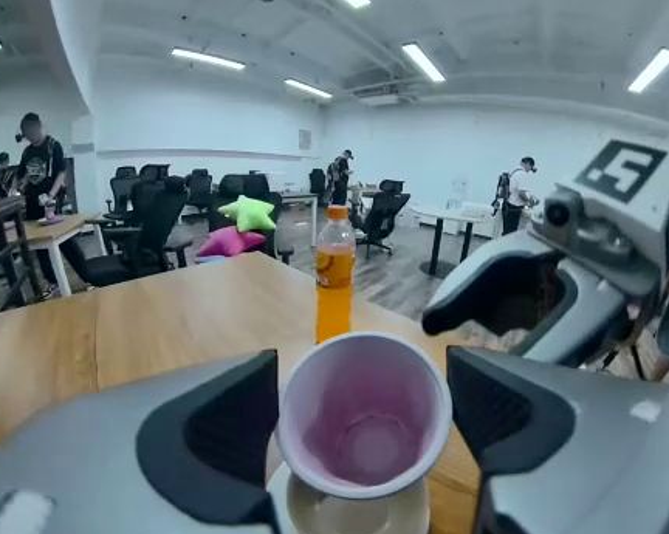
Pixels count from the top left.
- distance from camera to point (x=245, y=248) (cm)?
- Point (x=245, y=248) sits about 137.8 centimeters away.
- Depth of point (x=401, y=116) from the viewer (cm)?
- The camera is 471.8 centimeters from point (x=401, y=116).
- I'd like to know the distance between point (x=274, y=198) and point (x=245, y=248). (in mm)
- Around 456 millimeters.
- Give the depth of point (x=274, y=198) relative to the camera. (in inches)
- I'd estimate 63.7 inches.
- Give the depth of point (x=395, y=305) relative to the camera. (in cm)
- It's roughly 202.6 centimeters from the lens.
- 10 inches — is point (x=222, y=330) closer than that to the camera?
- No.
